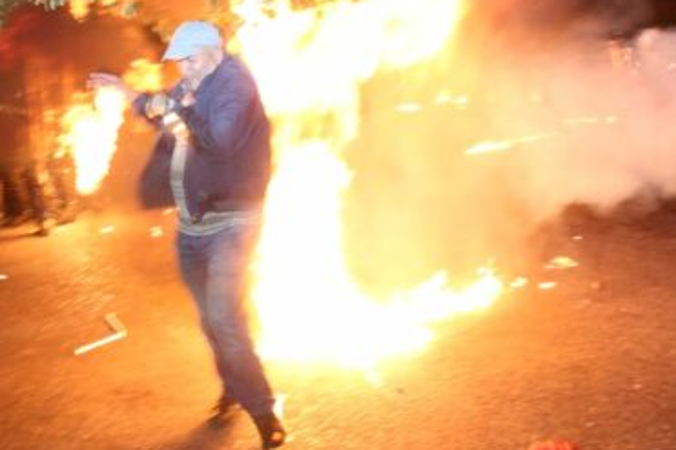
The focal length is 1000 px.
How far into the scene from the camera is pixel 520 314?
6225mm

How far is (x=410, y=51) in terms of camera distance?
8913mm

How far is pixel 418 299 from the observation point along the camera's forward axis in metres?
6.67

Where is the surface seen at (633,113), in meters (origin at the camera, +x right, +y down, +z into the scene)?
(3.22, -1.21, 10.76)

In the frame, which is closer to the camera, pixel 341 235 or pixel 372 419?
pixel 372 419

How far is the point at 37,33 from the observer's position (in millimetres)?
10000

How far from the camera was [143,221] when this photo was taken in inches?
361

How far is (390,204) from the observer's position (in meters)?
9.66

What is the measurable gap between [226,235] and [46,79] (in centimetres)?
643

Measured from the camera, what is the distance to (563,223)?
865cm

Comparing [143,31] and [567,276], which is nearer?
[567,276]

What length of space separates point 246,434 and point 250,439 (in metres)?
0.06

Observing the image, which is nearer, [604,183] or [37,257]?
[37,257]

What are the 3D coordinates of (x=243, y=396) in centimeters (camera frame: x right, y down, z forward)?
(-42, 76, 456)

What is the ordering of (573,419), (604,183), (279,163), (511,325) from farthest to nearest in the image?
(604,183) > (279,163) > (511,325) > (573,419)

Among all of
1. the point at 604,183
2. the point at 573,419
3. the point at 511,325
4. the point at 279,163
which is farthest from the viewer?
the point at 604,183

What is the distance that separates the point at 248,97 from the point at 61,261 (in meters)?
4.05

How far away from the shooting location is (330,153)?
8233 mm

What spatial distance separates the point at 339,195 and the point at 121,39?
8.83 feet

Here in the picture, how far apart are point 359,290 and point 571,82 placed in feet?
17.5

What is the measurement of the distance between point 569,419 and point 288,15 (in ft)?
12.1

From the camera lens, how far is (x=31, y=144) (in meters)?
10.2

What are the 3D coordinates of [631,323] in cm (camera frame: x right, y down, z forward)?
(175, 59, 597)
